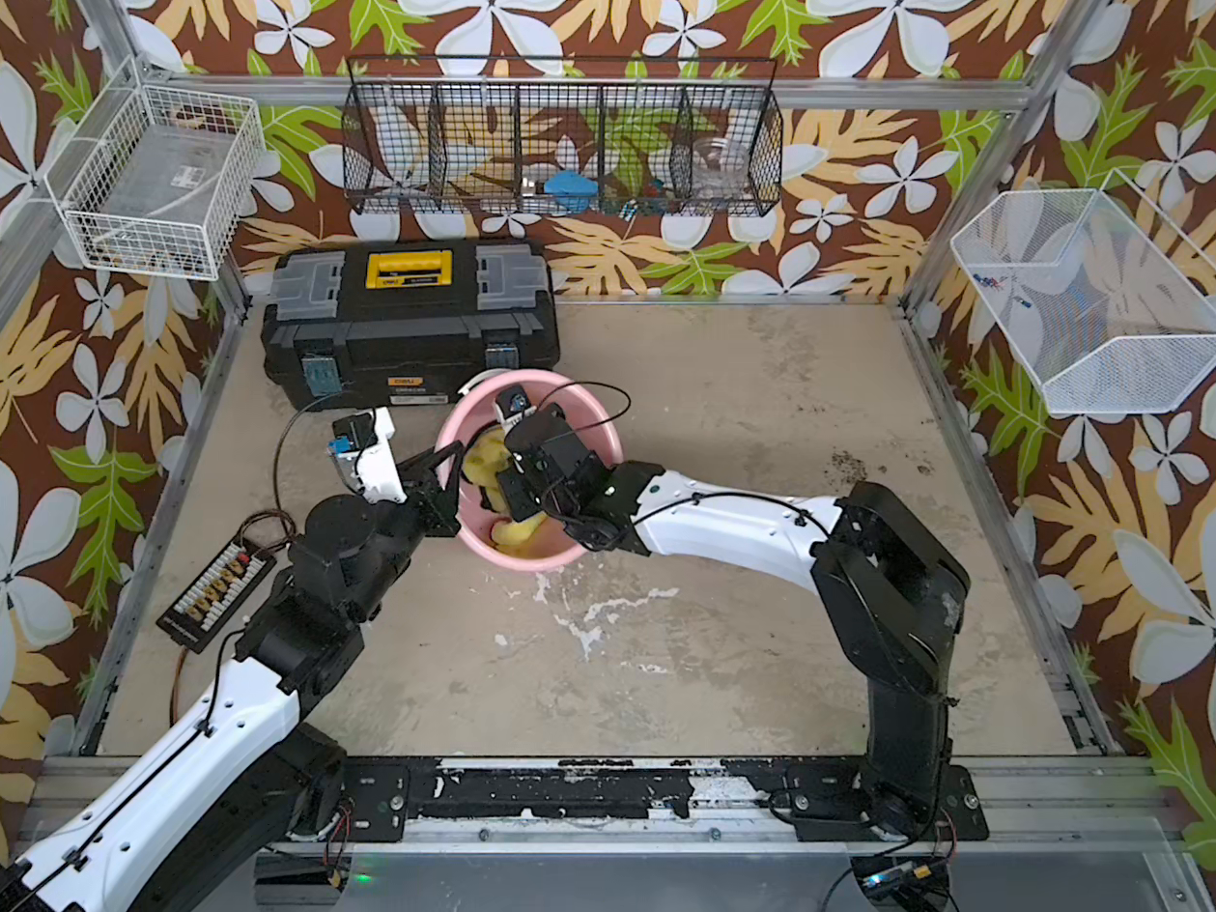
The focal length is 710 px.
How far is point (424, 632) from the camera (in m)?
0.879
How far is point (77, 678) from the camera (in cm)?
84.5
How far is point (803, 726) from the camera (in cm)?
81.0
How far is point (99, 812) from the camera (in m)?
0.453
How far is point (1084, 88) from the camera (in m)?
0.885
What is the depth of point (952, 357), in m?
1.179
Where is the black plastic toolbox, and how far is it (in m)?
(392, 320), 0.966 m
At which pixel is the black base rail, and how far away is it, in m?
(360, 800), 0.755 m
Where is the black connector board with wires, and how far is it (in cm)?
(196, 616), 87.0 cm
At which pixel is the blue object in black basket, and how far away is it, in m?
(574, 189), 0.963 m
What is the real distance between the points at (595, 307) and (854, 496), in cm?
76.0
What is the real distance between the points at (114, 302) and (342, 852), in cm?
70.7
